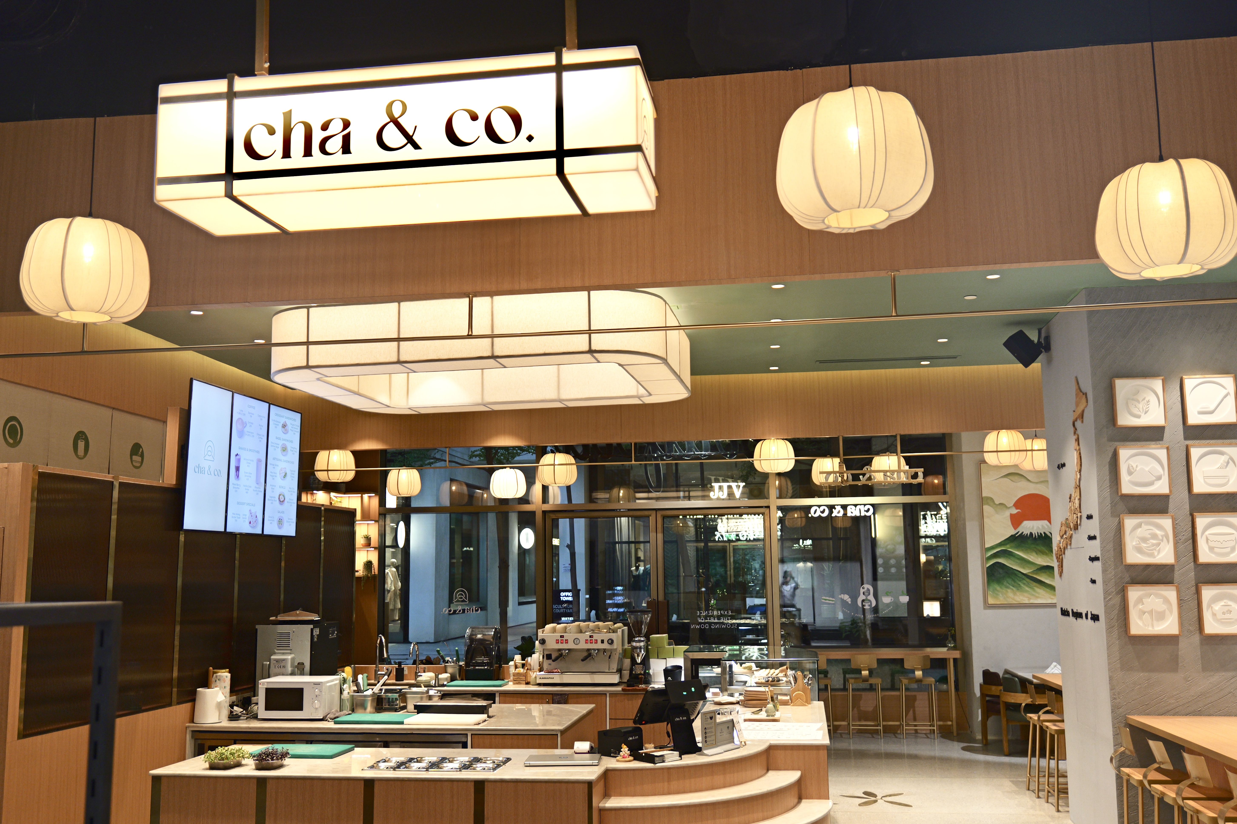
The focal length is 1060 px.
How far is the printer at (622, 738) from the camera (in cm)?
547.2
